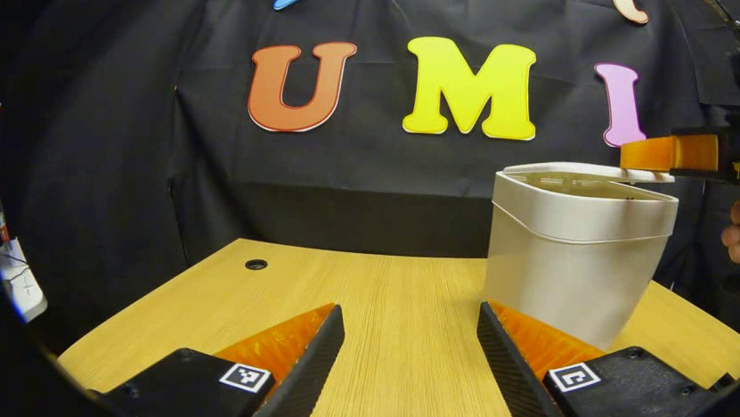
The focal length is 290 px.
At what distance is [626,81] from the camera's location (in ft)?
1.60

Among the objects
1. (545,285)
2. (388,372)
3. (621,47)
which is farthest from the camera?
(621,47)

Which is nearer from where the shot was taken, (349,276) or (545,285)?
(545,285)

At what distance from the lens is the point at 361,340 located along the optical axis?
1.233 feet

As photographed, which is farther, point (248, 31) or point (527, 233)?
point (248, 31)

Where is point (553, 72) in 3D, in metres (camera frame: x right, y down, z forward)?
(0.487, -0.423, 0.574)

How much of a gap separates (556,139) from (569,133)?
4.6 centimetres

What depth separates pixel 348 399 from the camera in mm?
261

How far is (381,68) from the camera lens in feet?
2.14

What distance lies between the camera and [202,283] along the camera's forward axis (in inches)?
19.16

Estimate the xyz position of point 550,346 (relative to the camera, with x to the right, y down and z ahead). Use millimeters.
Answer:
(71, 67, 88)

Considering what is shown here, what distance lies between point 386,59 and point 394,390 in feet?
2.56

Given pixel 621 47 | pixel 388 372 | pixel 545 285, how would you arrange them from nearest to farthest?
pixel 545 285, pixel 388 372, pixel 621 47

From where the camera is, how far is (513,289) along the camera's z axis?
0.27 metres

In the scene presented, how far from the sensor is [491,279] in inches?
13.70

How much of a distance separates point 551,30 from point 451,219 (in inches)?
27.65

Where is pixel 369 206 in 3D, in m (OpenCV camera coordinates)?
(-0.003, -0.006, 0.701)

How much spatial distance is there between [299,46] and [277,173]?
40.9 centimetres

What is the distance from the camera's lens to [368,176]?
0.69 m

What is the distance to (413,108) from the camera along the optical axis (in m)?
0.66

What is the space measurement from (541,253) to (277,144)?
0.68 metres

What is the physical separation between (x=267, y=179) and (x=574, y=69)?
92.0 cm

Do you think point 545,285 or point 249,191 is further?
point 249,191
